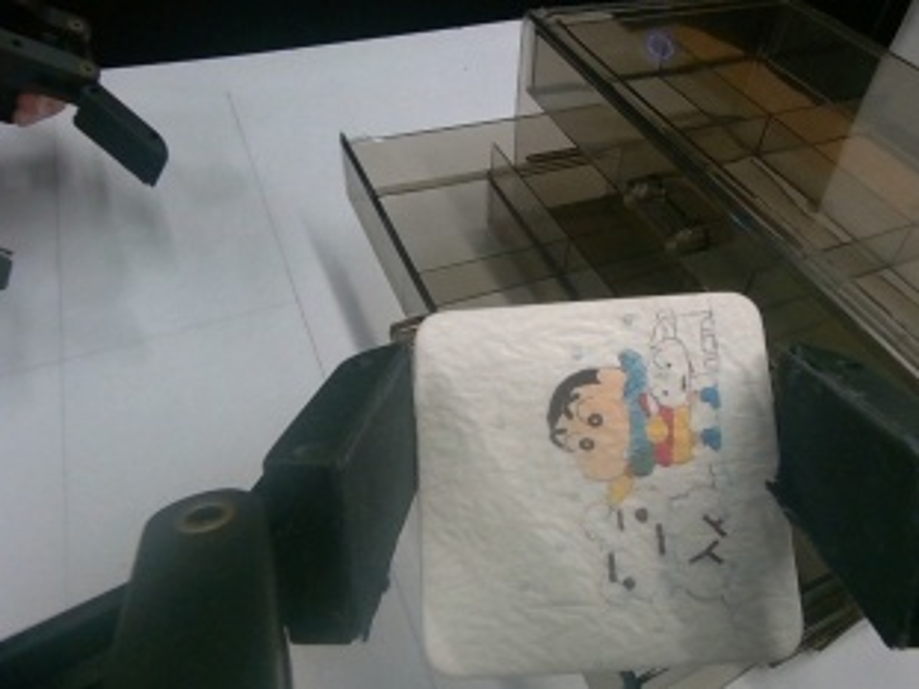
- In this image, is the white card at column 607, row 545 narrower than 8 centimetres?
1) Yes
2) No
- 1
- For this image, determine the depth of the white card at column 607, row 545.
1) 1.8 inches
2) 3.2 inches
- 2
